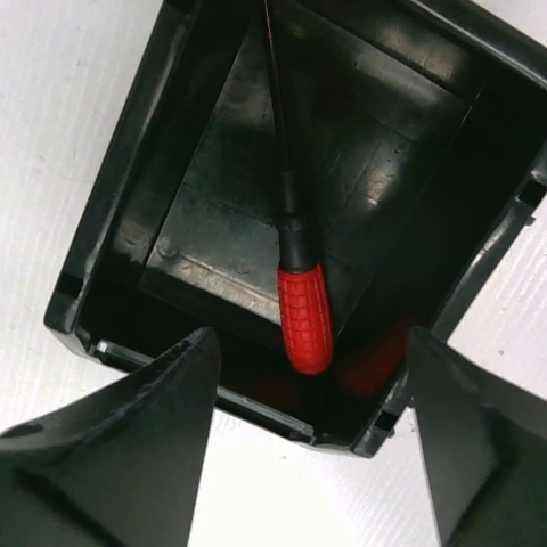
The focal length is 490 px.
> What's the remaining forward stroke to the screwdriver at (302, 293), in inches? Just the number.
2.0
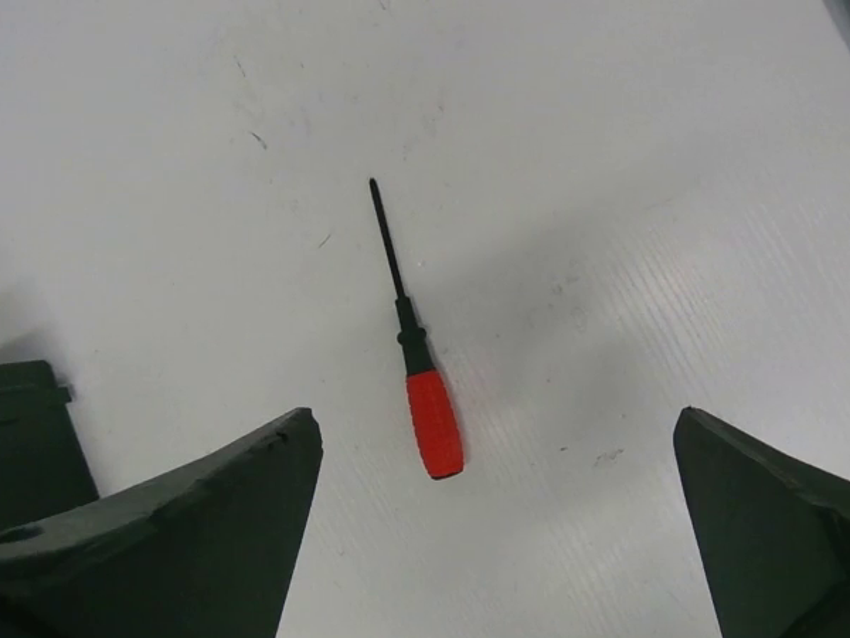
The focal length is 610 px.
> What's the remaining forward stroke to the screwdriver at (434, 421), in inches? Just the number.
3.6
